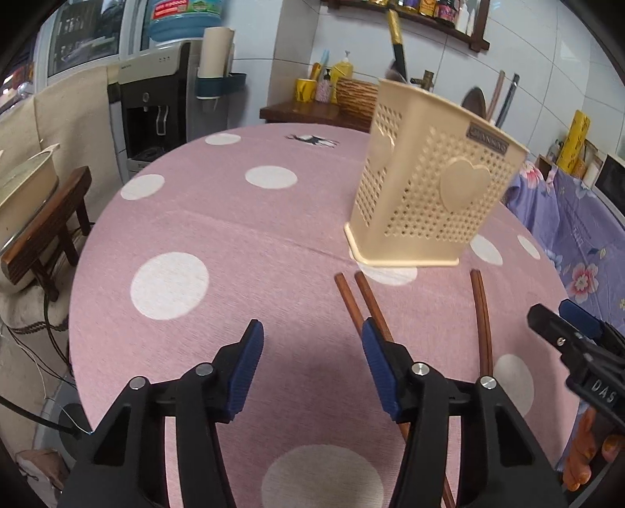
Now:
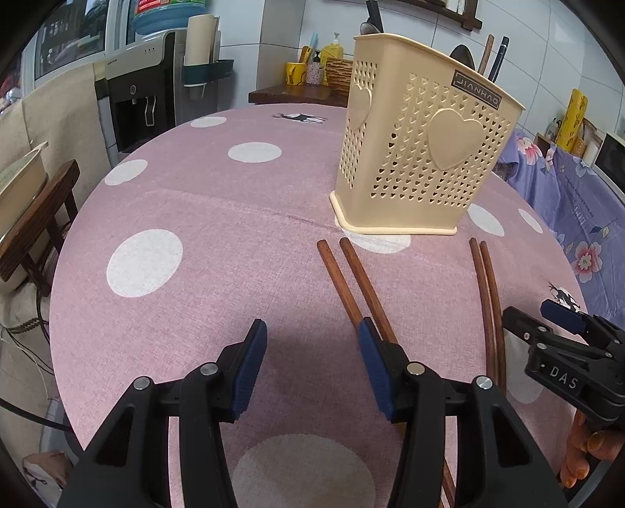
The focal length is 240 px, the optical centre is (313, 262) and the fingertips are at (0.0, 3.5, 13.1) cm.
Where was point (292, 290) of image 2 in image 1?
[313, 319]
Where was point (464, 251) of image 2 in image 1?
[465, 281]
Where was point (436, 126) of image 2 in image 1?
[448, 174]
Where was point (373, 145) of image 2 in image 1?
[391, 190]
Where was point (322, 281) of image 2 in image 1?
[339, 311]
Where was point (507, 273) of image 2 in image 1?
[503, 301]
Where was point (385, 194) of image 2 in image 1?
[397, 232]
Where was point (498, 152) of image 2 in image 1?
[501, 192]
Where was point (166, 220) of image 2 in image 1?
[190, 243]
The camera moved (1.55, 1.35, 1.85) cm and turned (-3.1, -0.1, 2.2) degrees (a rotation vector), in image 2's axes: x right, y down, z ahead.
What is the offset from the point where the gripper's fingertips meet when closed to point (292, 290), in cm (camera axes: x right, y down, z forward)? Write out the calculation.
Match in image 1: (313, 319)
Lens distortion: small
With the camera's turn undone = (313, 319) rotated by (3.1, 0.1, -2.2) degrees = (315, 305)
Parallax in x = 315 - 292 = 23 px
Pixels from centre = 315 - 313 = 2 px
Depth = (focal length × move right - pixels from centre × move ahead) / parallax = (240 × 1.55 - 2 × 1.85) / 23 = (372 - 3.7) / 23 = 368.3 / 23 = 16.0 cm
Right of the camera = (x - centre x) × depth / focal length = (292 - 313) × 16.0 / 240 = -1.4 cm
Down from the camera = (y - centre y) × depth / focal length = (290 - 262) × 16.0 / 240 = 1.9 cm
From the fingertips = (right, down, depth) - fingertips = (-1.4, 1.9, 16.0) - (0.0, 3.5, 13.1) = (-1.4, -1.6, 2.9) cm
If I closed now, would that point be between the fingertips? no
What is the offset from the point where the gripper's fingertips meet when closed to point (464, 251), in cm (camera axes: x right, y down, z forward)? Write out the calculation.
Match in image 1: (465, 281)
Lens distortion: too large to triangulate
Depth ≈ 20.5 cm
Right of the camera ≈ 15.1 cm
Down from the camera ≈ -1.1 cm
From the fingertips = (right, down, depth) - fingertips = (15.1, -1.1, 20.5) - (0.0, 3.5, 13.1) = (15.1, -4.6, 7.4) cm
If I closed now, would that point be between the fingertips? no
